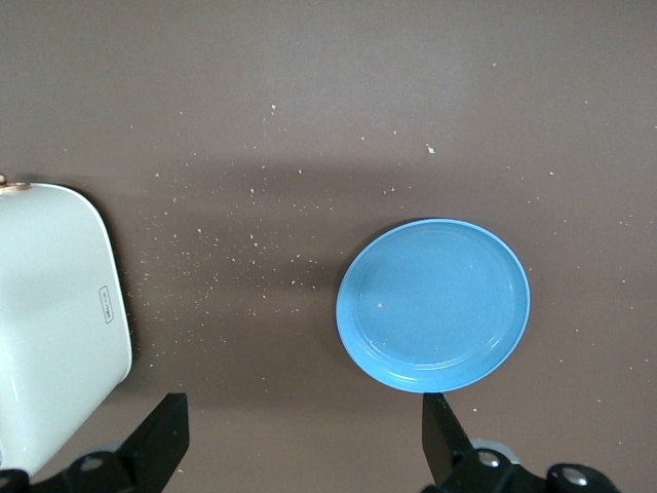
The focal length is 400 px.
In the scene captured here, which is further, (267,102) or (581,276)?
(581,276)

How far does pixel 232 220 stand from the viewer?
405mm

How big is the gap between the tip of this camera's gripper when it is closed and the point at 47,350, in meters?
0.259

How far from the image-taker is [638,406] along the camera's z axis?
47.0cm

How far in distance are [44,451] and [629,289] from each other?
0.573 meters

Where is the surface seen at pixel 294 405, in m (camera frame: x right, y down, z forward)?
(-0.045, 0.185, 0.475)

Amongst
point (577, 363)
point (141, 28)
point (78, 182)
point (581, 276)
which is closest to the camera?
point (141, 28)

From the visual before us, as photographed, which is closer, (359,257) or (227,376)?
(359,257)

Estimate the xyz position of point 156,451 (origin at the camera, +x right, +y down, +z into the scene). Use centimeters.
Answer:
(-5.5, 6.3, 12.3)

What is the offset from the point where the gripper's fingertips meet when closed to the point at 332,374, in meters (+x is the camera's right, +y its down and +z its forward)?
(0.010, 0.081, 0.297)

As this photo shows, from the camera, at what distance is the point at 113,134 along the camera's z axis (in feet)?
1.247

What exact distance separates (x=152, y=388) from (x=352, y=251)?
0.291m

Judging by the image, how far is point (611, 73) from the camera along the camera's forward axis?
14.15 inches

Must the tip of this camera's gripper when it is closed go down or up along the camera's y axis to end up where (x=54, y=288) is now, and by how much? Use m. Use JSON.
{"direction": "up", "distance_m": 0.032}

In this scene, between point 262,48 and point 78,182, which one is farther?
point 78,182

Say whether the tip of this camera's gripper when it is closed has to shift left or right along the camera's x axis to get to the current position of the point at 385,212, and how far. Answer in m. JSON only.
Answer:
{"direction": "right", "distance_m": 0.064}

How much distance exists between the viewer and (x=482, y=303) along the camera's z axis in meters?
0.421

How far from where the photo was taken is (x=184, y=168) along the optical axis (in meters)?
0.390

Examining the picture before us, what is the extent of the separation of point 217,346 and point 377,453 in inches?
9.49

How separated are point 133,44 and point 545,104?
0.381m

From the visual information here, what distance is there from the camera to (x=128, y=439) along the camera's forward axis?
0.117m

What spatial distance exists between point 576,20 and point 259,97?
0.950 feet

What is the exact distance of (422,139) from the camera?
37.9cm

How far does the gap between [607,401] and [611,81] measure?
358mm

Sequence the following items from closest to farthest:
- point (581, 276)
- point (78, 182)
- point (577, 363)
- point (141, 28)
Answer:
point (141, 28) < point (78, 182) < point (581, 276) < point (577, 363)

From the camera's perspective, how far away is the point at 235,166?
38.9cm

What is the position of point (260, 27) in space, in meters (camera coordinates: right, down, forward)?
(-0.064, -0.199, 0.351)
